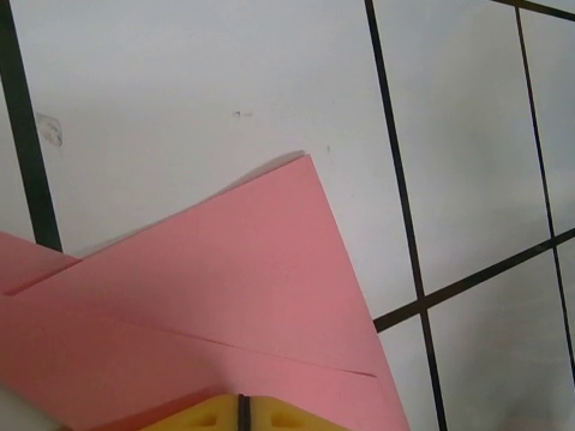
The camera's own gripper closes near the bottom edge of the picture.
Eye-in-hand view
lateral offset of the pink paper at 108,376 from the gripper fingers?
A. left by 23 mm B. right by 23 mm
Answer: A
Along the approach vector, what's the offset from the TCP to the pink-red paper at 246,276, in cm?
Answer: 1.7 cm
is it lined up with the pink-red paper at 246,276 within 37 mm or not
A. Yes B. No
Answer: A
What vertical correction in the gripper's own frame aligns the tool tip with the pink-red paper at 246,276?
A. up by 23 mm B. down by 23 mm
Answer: A
